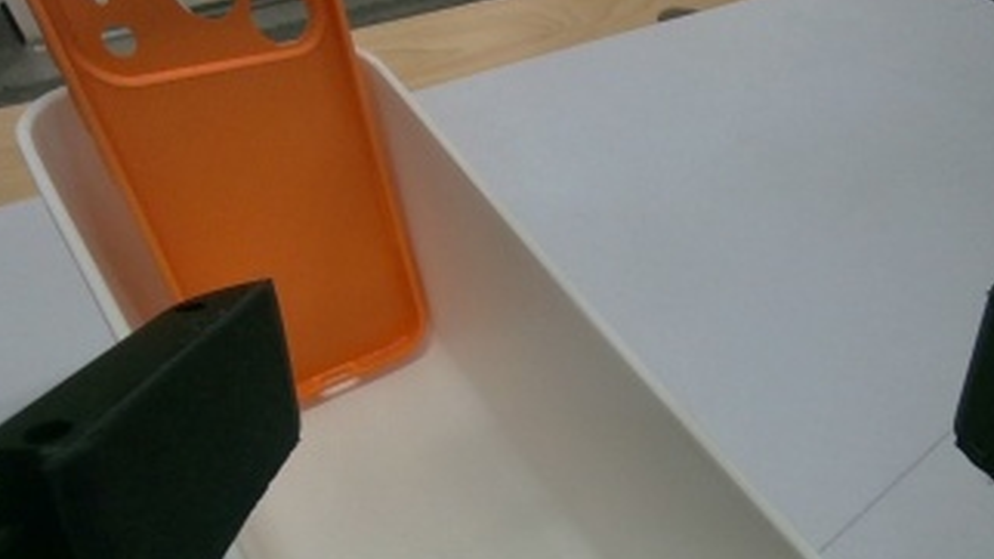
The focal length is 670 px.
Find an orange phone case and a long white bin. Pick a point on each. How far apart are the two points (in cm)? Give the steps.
Orange phone case: pixel (239, 177), depth ≈ 20.4 cm
Long white bin: pixel (609, 440), depth ≈ 18.1 cm
Gap in the image plane ≈ 13.6 cm
Depth gap = 20.4 − 18.1 = 2.3 cm
Total distance = √(gap in the image plane² + depth gap²) = √(13.6² + 2.3²) = 13.8 cm
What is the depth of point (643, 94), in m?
0.39
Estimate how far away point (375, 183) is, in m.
0.23
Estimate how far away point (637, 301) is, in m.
0.29
